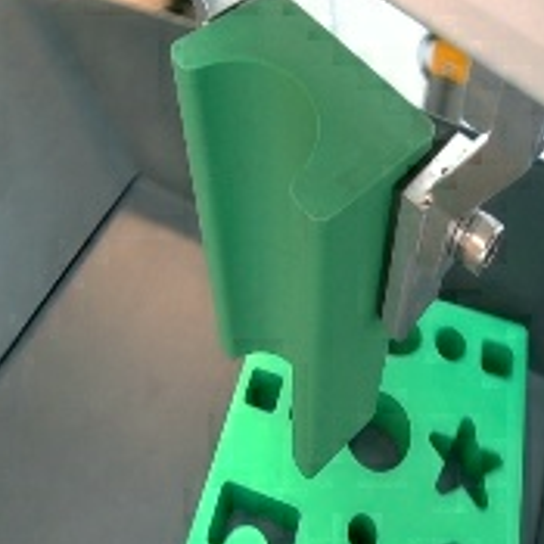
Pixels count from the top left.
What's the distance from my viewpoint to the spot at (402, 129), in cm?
Relative to the camera, the spot at (402, 129) sits at a depth of 11.0 cm.
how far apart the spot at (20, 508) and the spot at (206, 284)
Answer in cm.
Measured in 3D, the distance from the spot at (20, 508) to the spot at (206, 284) is 22.9 cm.
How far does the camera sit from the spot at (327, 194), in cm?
The spot at (327, 194) has a depth from the camera of 10.5 cm.
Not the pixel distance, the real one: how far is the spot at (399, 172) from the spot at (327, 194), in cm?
The real-world distance between the spot at (399, 172) and the spot at (327, 194) is approximately 1.7 cm.
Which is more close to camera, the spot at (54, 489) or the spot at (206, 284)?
Between the spot at (54, 489) and the spot at (206, 284), the one closer to the camera is the spot at (54, 489).
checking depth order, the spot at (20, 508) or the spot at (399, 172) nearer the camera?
Looking at the spot at (20, 508) and the spot at (399, 172), what sits nearer the lens is the spot at (399, 172).
